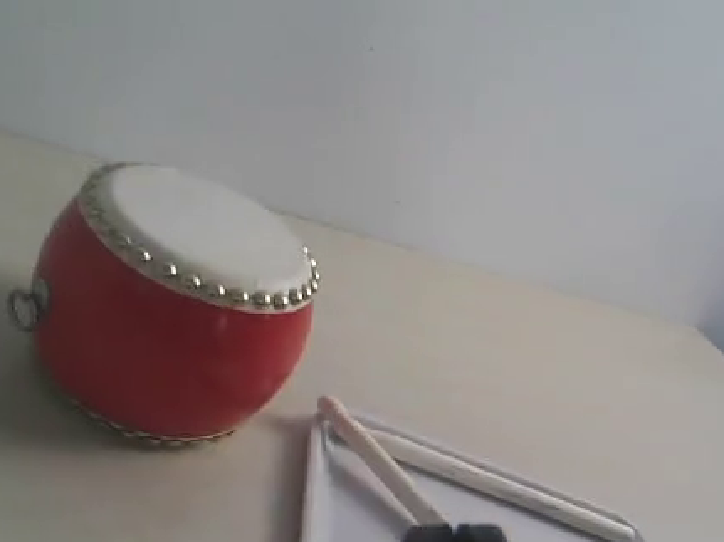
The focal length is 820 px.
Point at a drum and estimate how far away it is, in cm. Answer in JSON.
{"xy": [167, 302], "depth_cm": 37.8}
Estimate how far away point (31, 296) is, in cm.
39.5
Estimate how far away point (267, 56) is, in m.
0.652
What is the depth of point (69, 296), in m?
0.388
